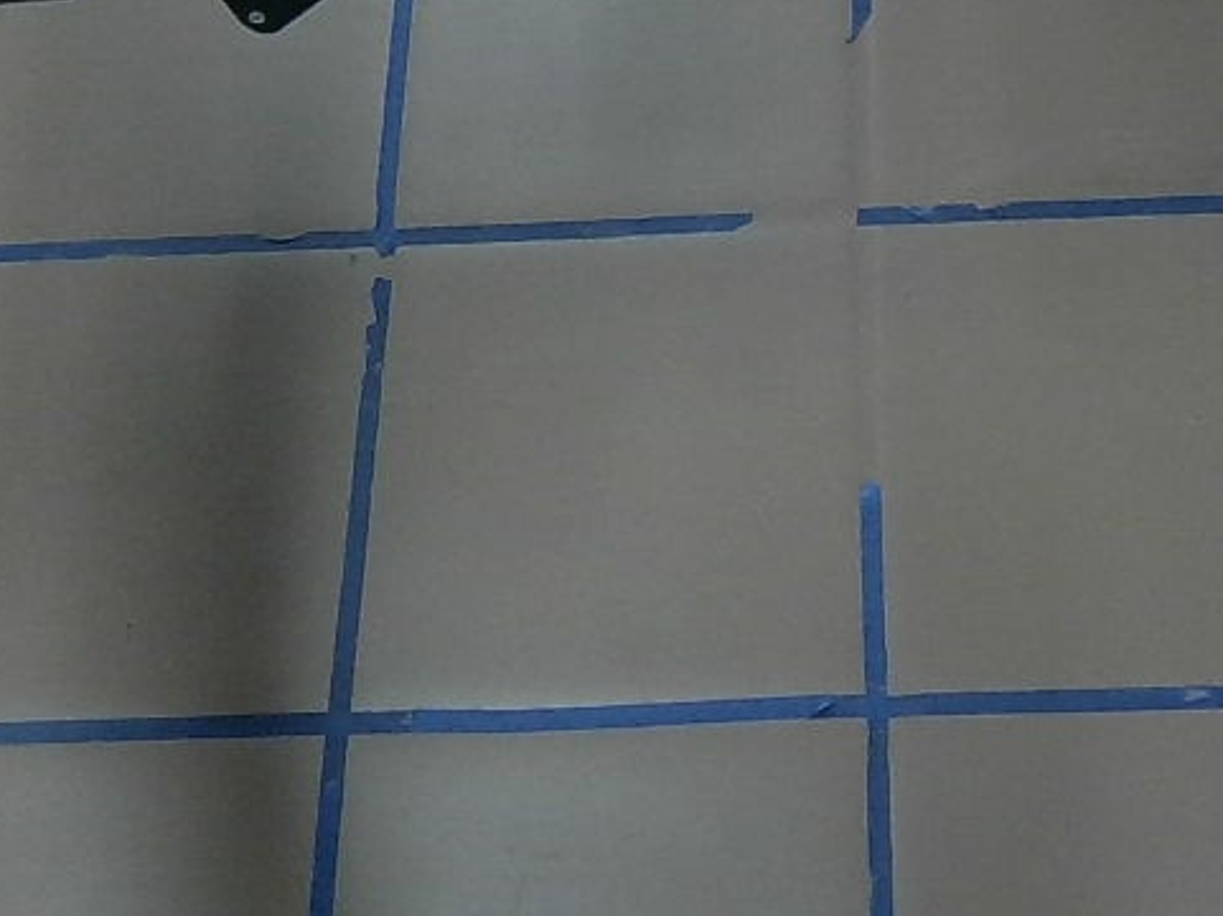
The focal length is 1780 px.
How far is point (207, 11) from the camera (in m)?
0.95
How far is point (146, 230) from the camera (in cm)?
90.3
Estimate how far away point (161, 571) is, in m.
0.83
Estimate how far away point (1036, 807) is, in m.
0.77
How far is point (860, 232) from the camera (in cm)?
87.8
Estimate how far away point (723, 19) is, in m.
0.94
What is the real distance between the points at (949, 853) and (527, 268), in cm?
34.0
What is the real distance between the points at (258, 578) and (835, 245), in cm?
31.4
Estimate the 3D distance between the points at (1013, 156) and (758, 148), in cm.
12.9
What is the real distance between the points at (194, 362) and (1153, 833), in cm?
50.2
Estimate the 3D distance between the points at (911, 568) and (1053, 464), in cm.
8.4
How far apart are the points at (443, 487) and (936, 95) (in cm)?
31.2
